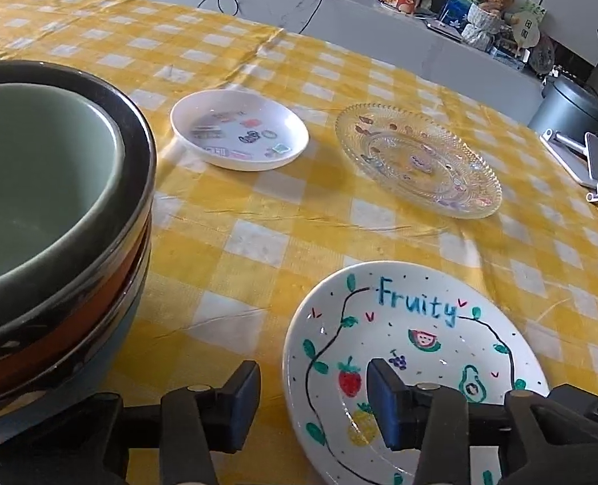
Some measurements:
Between the surface at x=354, y=73 and the yellow-and-white checked desk at x=258, y=241, which is at greater depth?
Answer:
the surface at x=354, y=73
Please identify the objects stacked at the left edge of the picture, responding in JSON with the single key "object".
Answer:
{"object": "bowls"}
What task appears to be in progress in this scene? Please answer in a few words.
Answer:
Handling dishes on a table
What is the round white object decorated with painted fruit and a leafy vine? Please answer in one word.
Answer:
Plate
Please report the distance between the lens and the surface at x=385, y=212. No need to be exact.
Answer:
0.29 m
